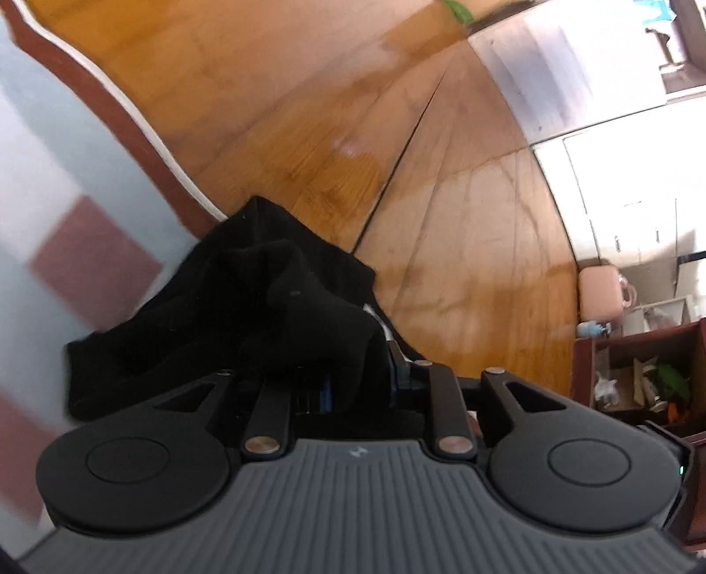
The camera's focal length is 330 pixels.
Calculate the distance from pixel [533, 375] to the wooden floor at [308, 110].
Around 24.6 in.

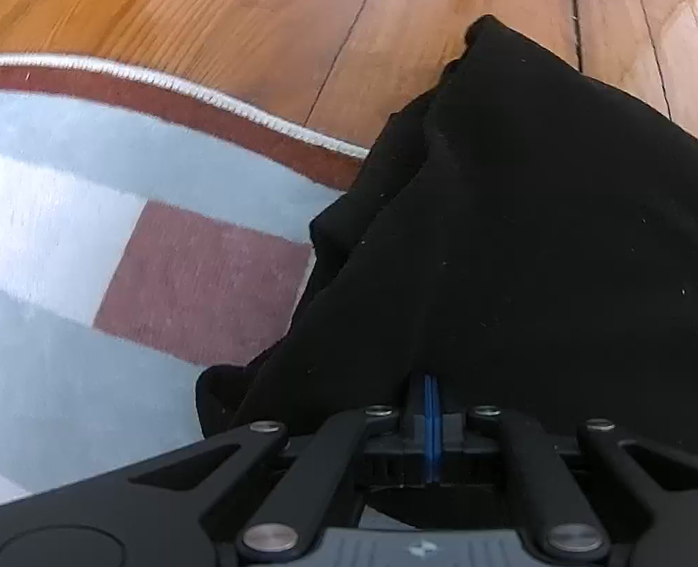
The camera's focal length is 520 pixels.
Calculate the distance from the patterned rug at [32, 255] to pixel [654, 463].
Around 9.1 in.

